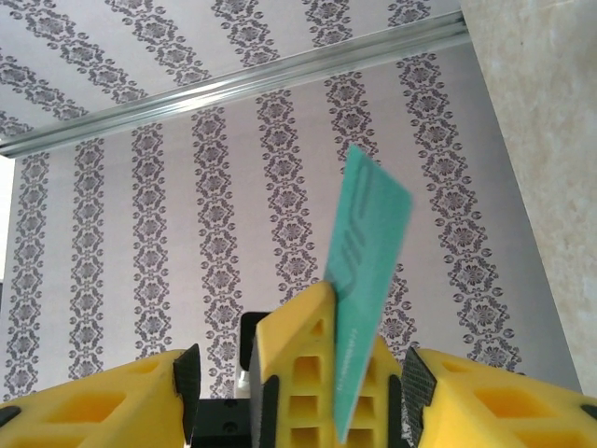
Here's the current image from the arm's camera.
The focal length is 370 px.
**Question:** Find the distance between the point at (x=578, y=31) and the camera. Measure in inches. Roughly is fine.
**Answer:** 12 inches

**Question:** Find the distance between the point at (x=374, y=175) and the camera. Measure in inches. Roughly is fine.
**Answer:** 4 inches

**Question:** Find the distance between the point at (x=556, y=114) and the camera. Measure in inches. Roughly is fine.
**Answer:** 15 inches

